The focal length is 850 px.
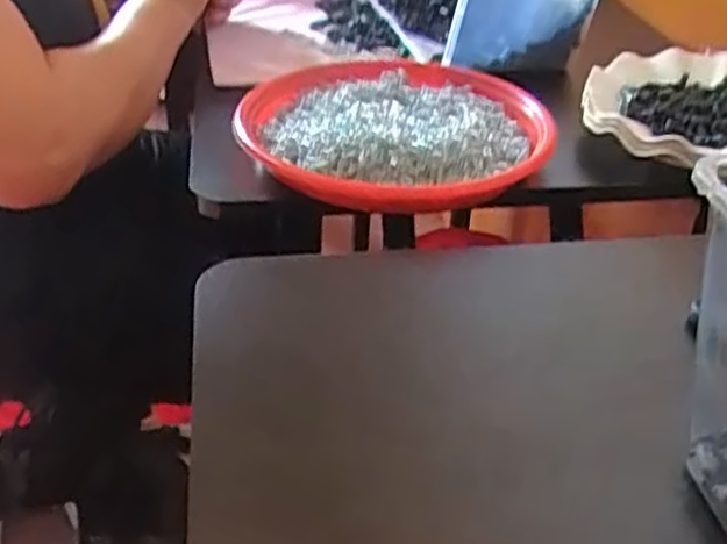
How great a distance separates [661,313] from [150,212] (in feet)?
1.159

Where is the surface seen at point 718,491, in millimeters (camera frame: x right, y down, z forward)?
(152, 94, 367)

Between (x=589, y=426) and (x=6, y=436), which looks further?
(x=6, y=436)

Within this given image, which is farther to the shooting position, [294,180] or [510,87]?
[510,87]

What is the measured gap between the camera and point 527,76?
790 millimetres

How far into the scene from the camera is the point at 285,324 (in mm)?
485

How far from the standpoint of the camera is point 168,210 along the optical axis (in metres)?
0.612

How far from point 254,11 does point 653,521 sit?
0.733 m

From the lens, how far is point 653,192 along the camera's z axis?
647 millimetres

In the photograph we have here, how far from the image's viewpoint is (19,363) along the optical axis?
0.730 meters

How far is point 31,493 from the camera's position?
0.663 meters

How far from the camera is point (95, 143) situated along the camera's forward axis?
638 millimetres

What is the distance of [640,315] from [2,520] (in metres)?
0.491

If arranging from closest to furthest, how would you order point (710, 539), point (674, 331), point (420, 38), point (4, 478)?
point (710, 539)
point (674, 331)
point (4, 478)
point (420, 38)

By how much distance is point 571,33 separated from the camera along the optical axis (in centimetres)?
82.6

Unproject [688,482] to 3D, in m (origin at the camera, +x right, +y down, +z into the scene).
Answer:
(0.150, 0.098, 0.396)

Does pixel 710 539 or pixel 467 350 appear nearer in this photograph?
pixel 710 539

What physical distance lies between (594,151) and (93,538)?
19.91 inches

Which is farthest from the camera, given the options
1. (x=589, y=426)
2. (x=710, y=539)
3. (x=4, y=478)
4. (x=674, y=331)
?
(x=4, y=478)

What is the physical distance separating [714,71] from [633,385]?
0.409 meters

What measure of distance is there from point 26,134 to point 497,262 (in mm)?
345

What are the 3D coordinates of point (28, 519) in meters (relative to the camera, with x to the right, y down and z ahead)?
(-0.254, 0.187, 0.653)

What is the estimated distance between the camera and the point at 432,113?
0.692 metres
